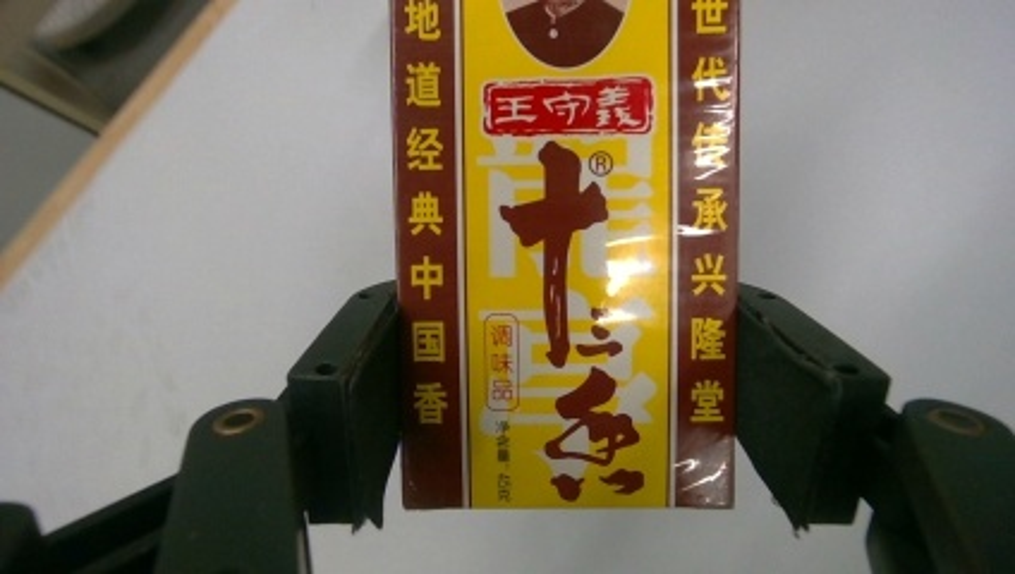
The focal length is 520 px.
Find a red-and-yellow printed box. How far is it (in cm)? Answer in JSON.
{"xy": [566, 96], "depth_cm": 7.8}
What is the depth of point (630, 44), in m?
0.077
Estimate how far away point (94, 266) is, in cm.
30.5
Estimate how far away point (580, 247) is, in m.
0.080
